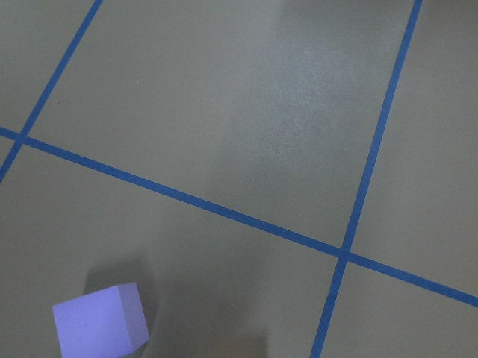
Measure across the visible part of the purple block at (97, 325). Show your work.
Actual size ≈ 7.9 cm
Edge pixels: (58, 336), (143, 314)
Size in pixels = sqrt((143 - 58)^2 + (336 - 314)^2) = 88 px
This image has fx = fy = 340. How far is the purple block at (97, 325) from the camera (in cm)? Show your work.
Depth = focal length * actual size / size in pixels = 340 * 7.9 / 88 = 30.5 cm
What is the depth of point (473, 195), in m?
0.397
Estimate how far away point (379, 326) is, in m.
0.363
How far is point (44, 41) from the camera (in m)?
0.445
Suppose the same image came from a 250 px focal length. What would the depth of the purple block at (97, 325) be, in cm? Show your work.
Depth = focal length * actual size / size in pixels = 250 * 7.9 / 88 = 22.4 cm
